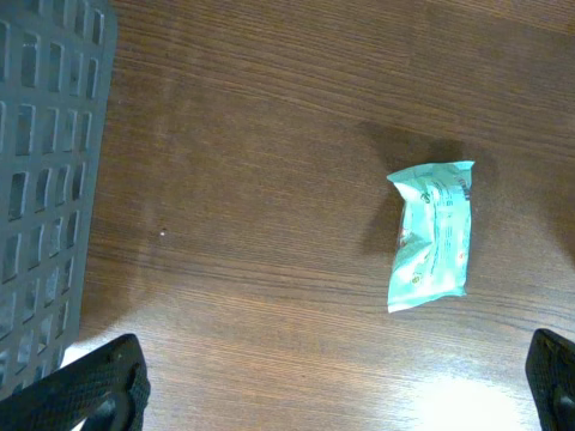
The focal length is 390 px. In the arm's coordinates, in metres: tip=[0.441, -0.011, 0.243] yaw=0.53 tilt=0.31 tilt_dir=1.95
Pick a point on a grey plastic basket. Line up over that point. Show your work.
Grey plastic basket: pixel (32, 43)
Where the gripper would land: (324, 212)
Offset right in the image ~ -0.164 m
Offset up in the image ~ 0.109 m
Image right, in the arm's axes = (cos(yaw), sin(yaw)) = (cos(0.53), sin(0.53)) = (0.863, 0.506)
Image up, in the arm's axes = (-sin(yaw), cos(yaw)) = (-0.506, 0.863)
Move = offset right * image right + offset up * image up = -0.164 * (0.863, 0.506) + 0.109 * (-0.506, 0.863) = (-0.197, 0.011) m
New position = tip + move = (0.441, -0.011) + (-0.197, 0.011) = (0.244, 0.000) m
Length of the move = sqrt((-0.197)**2 + 0.011**2) = 0.197 m
Lined up already (within 0.02 m)? 0.197 >= 0.02, so no
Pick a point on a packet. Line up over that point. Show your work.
Packet: pixel (431, 184)
Where the gripper would land: (324, 212)
Offset right in the image ~ 0.081 m
Offset up in the image ~ 0.028 m
Image right, in the arm's axes = (cos(yaw), sin(yaw)) = (cos(0.53), sin(0.53)) = (0.863, 0.506)
Image up, in the arm's axes = (-sin(yaw), cos(yaw)) = (-0.506, 0.863)
Move = offset right * image right + offset up * image up = 0.081 * (0.863, 0.506) + 0.028 * (-0.506, 0.863) = (0.056, 0.065) m
New position = tip + move = (0.441, -0.011) + (0.056, 0.065) = (0.497, 0.054) m
Length of the move = sqrt(0.056**2 + 0.065**2) = 0.086 m
Lined up already (within 0.02 m)? 0.086 >= 0.02, so no
